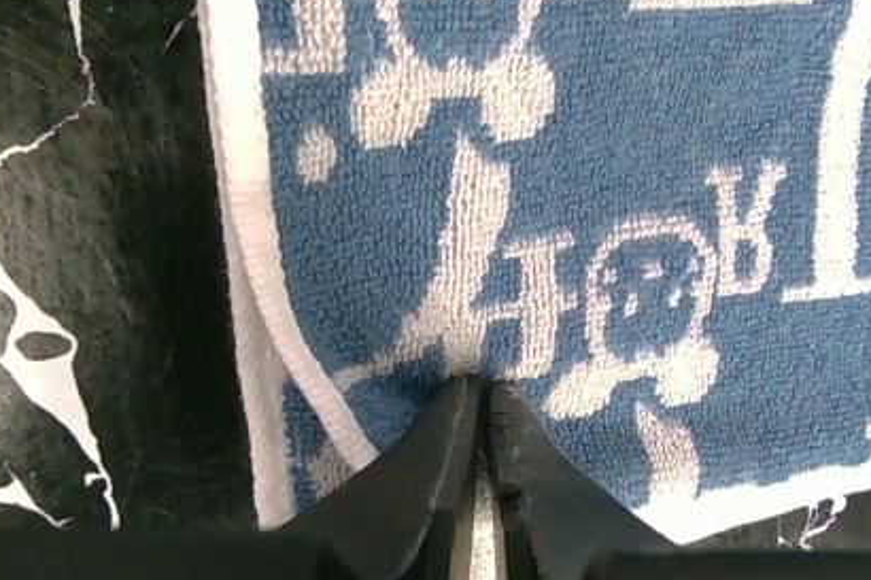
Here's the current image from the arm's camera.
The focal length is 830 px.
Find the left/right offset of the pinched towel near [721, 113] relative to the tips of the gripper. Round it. right 4cm
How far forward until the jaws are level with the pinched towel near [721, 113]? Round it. 3cm
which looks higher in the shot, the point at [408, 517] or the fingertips the fingertips
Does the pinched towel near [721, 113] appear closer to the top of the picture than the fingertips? yes
